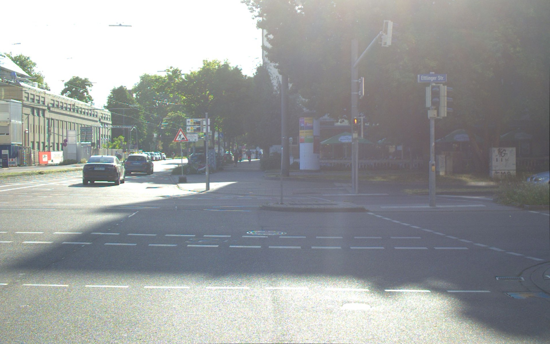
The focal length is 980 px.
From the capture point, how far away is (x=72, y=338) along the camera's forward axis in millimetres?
8225

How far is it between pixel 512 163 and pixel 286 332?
39.7 metres

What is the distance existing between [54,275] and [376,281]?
407 cm

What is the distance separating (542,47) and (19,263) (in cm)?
3296

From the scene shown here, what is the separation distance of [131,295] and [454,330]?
3729 millimetres

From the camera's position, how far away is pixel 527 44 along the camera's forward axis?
4195cm

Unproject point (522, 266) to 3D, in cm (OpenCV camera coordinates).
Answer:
(362, 141, 1423)

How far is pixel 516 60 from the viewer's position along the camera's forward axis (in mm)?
42722

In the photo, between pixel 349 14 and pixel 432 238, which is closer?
pixel 432 238

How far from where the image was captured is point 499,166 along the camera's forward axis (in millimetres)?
47005

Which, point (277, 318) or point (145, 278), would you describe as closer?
point (277, 318)

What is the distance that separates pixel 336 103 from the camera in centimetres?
4558

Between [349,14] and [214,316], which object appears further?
[349,14]

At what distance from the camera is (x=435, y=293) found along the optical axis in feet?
37.6

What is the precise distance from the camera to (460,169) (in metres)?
49.7

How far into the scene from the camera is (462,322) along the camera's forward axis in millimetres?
9469

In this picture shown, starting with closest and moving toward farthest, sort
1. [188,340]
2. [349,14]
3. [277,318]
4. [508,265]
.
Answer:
1. [188,340]
2. [277,318]
3. [508,265]
4. [349,14]

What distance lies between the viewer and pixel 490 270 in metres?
13.7

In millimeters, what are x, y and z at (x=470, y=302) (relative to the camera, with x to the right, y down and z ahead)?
(2176, 1459, 10807)

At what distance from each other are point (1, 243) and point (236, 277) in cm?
546

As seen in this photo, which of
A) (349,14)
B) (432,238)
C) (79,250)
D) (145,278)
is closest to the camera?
(145,278)

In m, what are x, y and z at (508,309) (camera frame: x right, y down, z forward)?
(2.47, 1.46, 10.27)

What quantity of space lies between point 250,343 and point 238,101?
6837 cm
